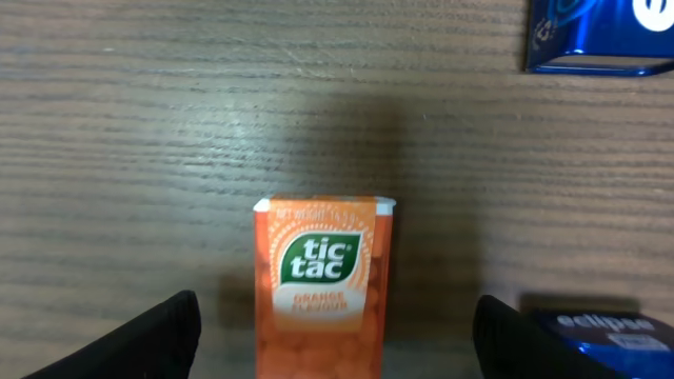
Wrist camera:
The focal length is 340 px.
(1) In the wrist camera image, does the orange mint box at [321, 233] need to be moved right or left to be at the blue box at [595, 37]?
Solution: right
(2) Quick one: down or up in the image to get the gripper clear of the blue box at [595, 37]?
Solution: down
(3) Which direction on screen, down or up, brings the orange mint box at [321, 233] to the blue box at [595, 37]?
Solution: up
